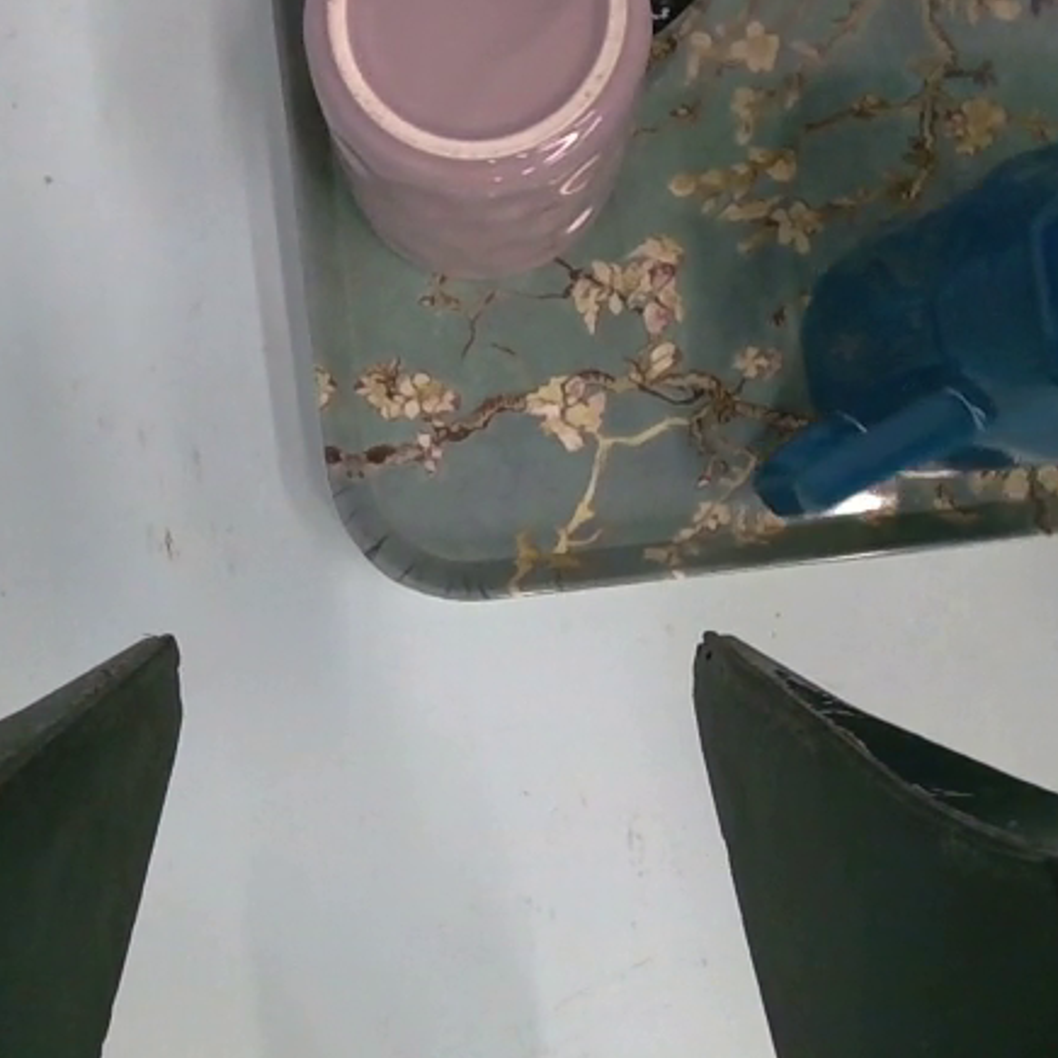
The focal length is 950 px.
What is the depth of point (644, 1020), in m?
0.32
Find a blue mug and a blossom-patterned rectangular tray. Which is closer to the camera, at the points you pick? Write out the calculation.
Blue mug: pixel (1034, 321), depth: about 20.3 cm
Blossom-patterned rectangular tray: pixel (561, 428), depth: about 31.1 cm
Compare the depths: 20.3 < 31.1
Closer to the camera: blue mug
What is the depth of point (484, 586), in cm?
30.3
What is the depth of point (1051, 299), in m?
0.20
